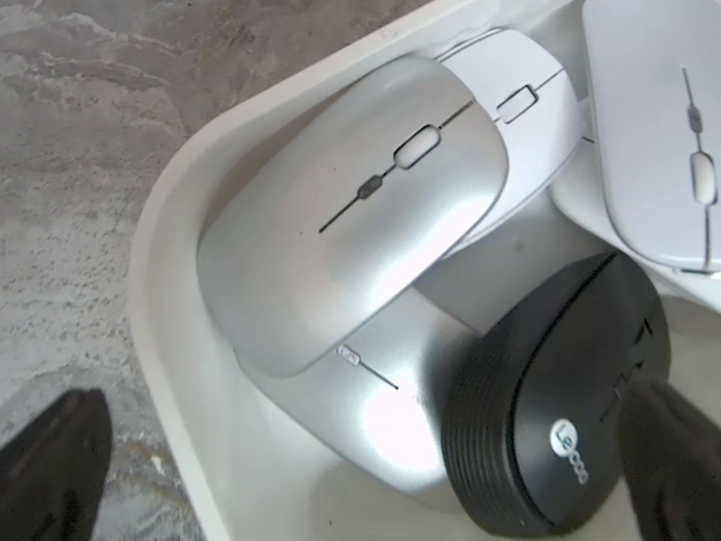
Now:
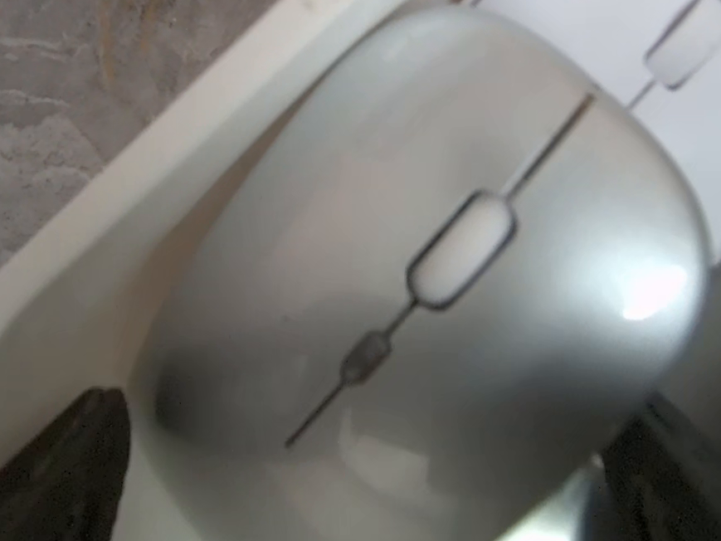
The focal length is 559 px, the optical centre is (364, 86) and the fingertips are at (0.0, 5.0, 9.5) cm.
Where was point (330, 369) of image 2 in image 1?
[352, 191]
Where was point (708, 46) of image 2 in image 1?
[522, 109]
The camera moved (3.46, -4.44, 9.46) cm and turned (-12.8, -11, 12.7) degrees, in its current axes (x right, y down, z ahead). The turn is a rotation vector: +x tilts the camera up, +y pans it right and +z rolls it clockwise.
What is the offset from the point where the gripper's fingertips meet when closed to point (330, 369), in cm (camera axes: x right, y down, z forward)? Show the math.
In image 1: (352, 191)
Lens distortion: small
With the camera's turn undone = (352, 191) rotated by (12.8, 11, -12.7) degrees = (469, 54)
Disparity in y = 54 − 369 = -315 px
Pixels from centre = 54 − 86 = -32 px
Depth = (focal length × move down − pixels from centre × move ahead) / disparity = (559 × (-4.44) − (-32) × 9.46) / (-315) = (-2481.96 − (-302.72)) / (-315) = -2179.24 / (-315) = 6.9 cm
Right of the camera ≈ -0.4 cm
Down from the camera ≈ 3.3 cm
From the fingertips = (right, down, depth) − fingertips = (-0.4, 3.3, 6.9) − (0.0, 5.0, 9.5) = (-0.4, -1.7, -2.6) cm
Would closing now pinch that exact spot? no
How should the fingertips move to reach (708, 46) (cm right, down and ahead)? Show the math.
In image 1: (522, 109)
Lens distortion: small
With the camera's turn undone = (522, 109) rotated by (12.8, 11, -12.7) degrees = (638, -72)
Disparity in y = -72 − 46 = -118 px
Pixels from centre = -72 − 86 = -158 px
Depth = (focal length × move down − pixels from centre × move ahead) / disparity = (559 × (-4.44) − (-158) × 9.46) / (-118) = (-2481.96 − (-1494.68)) / (-118) = -987.28 / (-118) = 8.4 cm
Right of the camera = (x − centre x) × depth / focal length = (708 − 364) × 8.4 / 559 = 5.2 cm
Down from the camera = (y − centre y) × depth / focal length = (46 − 86) × 8.4 / 559 = -0.6 cm
From the fingertips = (right, down, depth) − fingertips = (5.2, -0.6, 8.4) − (0.0, 5.0, 9.5) = (5.2, -5.6, -1.1) cm
Would closing now pinch that exact spot? no
